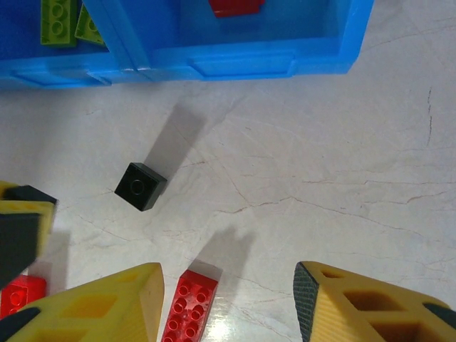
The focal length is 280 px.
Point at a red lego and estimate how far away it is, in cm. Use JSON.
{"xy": [195, 291], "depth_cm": 23.6}
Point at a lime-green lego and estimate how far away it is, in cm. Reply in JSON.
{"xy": [59, 13], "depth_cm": 26.7}
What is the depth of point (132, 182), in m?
0.24
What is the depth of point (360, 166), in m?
0.23
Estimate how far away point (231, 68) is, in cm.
20.5
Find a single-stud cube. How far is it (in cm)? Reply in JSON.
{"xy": [141, 185], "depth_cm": 24.1}
